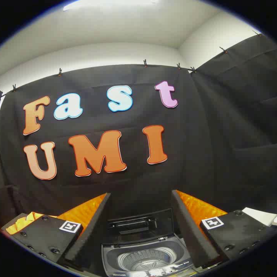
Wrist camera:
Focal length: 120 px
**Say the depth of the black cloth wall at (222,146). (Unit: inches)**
36.9 in

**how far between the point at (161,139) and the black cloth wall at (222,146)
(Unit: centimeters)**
58.2 cm

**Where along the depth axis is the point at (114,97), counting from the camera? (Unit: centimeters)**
92.0 cm

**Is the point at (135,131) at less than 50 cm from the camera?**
no

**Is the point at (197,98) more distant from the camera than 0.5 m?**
yes

